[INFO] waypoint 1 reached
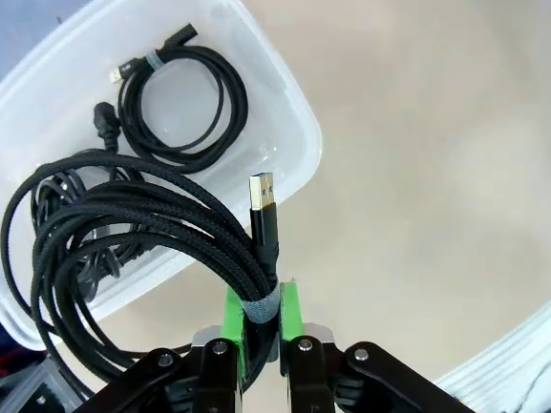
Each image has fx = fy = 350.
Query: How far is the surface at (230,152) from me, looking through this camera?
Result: 34.0 centimeters
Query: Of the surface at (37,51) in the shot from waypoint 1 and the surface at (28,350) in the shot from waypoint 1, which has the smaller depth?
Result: the surface at (37,51) in the shot from waypoint 1
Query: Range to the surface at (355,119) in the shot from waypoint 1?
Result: 35.0 centimeters
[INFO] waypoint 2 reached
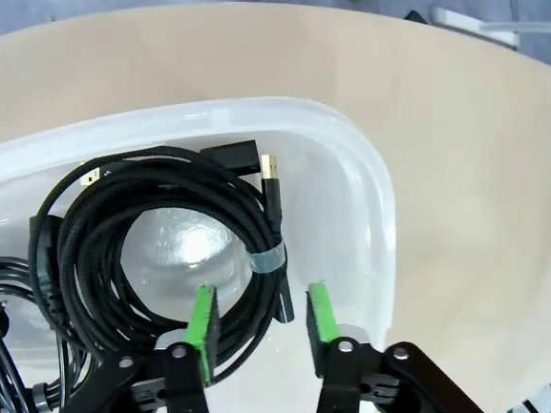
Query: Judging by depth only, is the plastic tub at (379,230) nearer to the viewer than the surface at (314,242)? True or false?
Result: true
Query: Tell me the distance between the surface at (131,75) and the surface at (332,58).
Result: 12.2 centimeters
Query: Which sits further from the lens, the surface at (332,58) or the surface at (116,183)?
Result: the surface at (332,58)
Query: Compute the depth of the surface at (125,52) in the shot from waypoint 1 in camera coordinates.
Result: 28.3 centimeters
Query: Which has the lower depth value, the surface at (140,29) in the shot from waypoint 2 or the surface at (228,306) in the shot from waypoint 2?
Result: the surface at (140,29) in the shot from waypoint 2
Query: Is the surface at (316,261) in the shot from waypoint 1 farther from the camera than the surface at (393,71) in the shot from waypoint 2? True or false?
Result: true
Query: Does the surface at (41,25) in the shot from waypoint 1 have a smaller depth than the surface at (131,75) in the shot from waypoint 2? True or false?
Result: false
